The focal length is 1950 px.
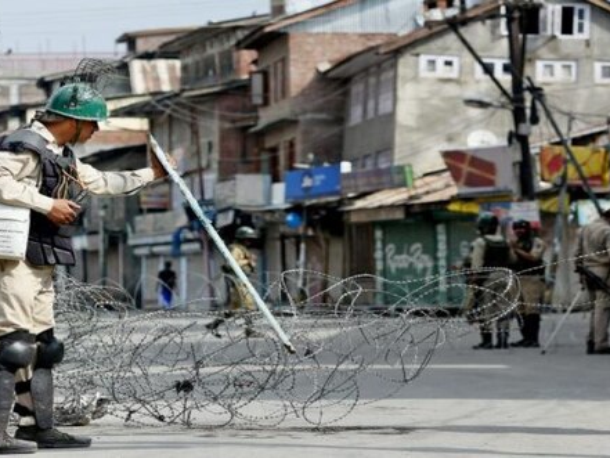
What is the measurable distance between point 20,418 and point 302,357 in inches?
66.3

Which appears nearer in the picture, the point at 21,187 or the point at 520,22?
the point at 21,187

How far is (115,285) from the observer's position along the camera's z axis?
14.0 metres

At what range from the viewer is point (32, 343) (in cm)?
945

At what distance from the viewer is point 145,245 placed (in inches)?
3073

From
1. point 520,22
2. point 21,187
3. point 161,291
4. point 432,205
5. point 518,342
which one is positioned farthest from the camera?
point 161,291

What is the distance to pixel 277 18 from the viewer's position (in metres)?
65.5

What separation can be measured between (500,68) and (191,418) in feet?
150

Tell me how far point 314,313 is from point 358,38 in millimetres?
54892

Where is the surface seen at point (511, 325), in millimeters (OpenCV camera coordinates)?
(2534, 1191, 23952)

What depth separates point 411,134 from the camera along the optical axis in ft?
185

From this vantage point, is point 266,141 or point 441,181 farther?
point 266,141

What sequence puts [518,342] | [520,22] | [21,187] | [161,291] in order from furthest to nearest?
[161,291] → [520,22] → [518,342] → [21,187]

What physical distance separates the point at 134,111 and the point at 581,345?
55.9m

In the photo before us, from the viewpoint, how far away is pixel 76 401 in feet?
36.6

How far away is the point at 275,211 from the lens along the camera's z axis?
60.8 meters

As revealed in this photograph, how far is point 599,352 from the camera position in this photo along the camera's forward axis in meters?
20.4

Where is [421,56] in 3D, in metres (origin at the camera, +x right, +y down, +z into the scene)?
(3.33, -4.96, 55.91)

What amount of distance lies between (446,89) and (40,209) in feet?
155

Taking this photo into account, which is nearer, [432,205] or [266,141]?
[432,205]

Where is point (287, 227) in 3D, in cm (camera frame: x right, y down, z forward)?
(-57, -4, 6241)

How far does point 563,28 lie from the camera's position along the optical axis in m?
56.3

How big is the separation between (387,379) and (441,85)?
42.2 m
